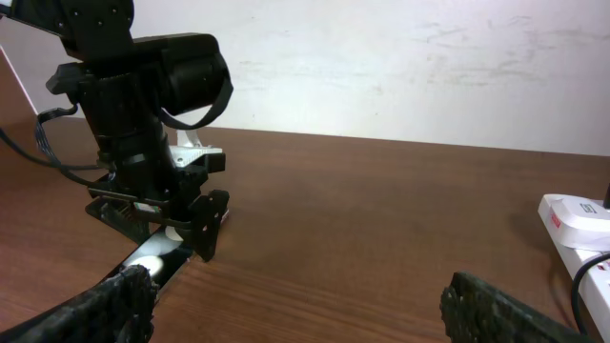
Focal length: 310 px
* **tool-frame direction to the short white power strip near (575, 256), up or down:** Down.
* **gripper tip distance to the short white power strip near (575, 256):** 33.1 cm.
